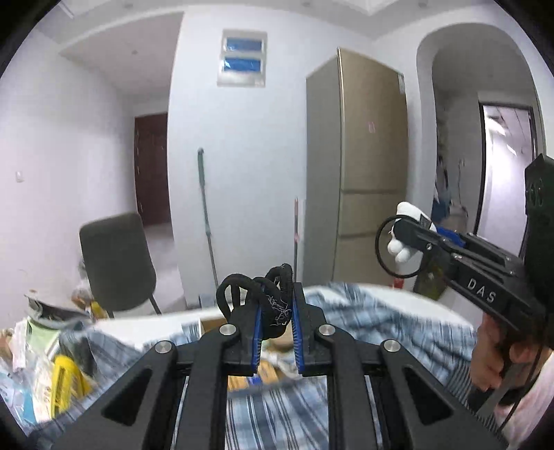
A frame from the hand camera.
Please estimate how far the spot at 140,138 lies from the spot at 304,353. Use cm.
434.6
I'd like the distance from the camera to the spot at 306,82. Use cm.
123.5
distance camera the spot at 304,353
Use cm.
7.0
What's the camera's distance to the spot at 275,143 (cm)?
136.1
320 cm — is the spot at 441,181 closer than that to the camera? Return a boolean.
True
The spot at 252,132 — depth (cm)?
129.6
